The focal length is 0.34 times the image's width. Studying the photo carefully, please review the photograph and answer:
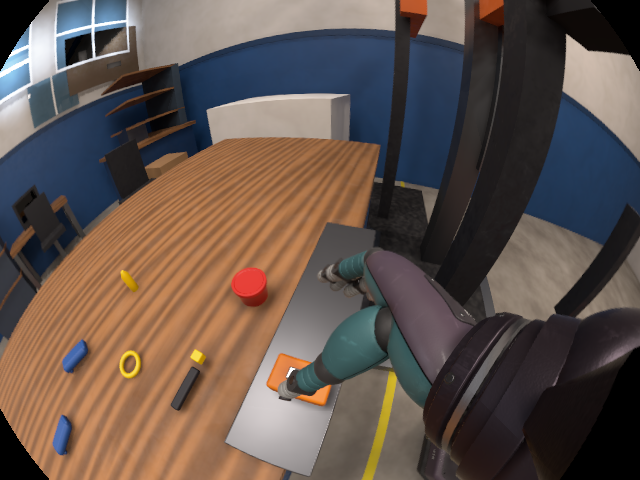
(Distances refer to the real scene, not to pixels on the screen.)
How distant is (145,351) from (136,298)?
16.7 centimetres

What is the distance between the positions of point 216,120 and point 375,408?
2555mm

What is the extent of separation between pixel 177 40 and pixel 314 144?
3641mm

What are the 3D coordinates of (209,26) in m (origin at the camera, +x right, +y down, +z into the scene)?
(-1.619, -3.128, 1.778)

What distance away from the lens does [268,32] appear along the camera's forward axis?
1.82 meters

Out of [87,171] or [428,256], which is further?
[87,171]

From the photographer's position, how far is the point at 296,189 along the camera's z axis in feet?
2.57

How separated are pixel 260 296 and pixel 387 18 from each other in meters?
2.88

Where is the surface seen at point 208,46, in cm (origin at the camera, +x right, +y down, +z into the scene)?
(-165.7, -287.6, 201.6)

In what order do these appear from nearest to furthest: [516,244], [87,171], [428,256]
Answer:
1. [428,256]
2. [516,244]
3. [87,171]

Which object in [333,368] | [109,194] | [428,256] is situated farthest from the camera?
[109,194]

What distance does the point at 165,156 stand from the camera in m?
2.21

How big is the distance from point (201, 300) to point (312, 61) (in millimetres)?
2792

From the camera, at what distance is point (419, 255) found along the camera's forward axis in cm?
148.7

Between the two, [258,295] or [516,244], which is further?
[516,244]

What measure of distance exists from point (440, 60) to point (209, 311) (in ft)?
9.53

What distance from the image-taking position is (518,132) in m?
0.39

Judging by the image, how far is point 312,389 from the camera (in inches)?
4.56

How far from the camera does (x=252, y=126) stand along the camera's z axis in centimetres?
169.6

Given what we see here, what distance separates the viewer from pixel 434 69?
65.71 inches

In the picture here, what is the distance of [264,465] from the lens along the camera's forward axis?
0.624ft

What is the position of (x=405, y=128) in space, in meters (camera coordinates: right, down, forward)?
(1.035, -1.350, 2.262)

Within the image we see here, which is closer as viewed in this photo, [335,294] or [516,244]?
[335,294]
